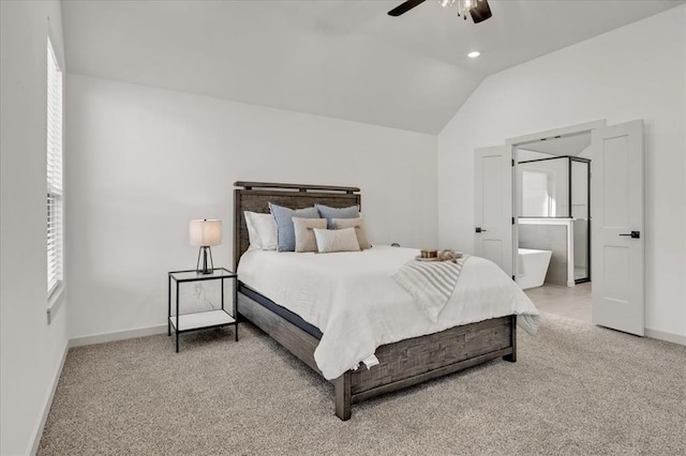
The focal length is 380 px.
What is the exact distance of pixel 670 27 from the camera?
3.52 metres

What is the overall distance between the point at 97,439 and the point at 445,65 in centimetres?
495

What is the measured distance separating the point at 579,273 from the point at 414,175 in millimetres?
3674

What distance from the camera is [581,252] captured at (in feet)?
22.3

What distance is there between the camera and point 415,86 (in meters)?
4.92

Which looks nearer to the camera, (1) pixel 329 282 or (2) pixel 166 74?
(1) pixel 329 282

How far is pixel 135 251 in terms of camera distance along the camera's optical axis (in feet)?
11.9

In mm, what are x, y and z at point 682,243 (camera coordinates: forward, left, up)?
(3461, -3120, -143)

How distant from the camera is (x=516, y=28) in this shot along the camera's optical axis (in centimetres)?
399

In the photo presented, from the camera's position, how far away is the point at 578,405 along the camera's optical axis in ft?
7.44

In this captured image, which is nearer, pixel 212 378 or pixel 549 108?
pixel 212 378

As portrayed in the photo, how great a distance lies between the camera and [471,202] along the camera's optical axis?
216 inches

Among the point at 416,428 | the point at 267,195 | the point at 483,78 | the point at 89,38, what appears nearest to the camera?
the point at 416,428

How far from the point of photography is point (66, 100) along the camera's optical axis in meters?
3.33

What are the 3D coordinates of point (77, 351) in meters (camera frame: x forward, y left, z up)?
(3.22, 2.27, -1.06)

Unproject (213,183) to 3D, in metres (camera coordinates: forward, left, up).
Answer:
(4.05, 1.39, 0.48)

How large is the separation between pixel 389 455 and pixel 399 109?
4381mm

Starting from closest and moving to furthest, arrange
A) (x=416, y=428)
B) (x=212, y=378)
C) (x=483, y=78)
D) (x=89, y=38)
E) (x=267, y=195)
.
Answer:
(x=416, y=428), (x=212, y=378), (x=89, y=38), (x=267, y=195), (x=483, y=78)

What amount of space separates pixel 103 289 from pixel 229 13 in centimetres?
276

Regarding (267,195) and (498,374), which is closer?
(498,374)

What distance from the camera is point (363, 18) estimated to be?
3668 millimetres

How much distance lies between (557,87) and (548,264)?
3207mm

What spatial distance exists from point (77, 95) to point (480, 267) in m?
3.76
